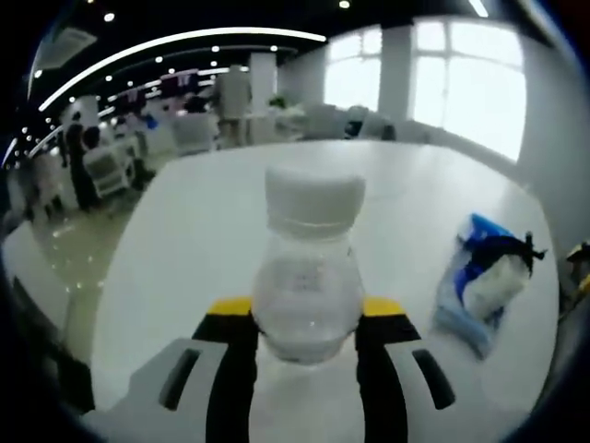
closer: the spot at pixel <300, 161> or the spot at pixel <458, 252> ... spot at pixel <458, 252>
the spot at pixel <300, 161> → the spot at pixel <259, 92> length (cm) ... 499
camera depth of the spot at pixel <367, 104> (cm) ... 290
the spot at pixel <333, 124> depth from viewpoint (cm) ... 195
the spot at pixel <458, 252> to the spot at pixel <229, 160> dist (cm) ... 72
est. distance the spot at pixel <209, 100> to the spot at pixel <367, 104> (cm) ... 254
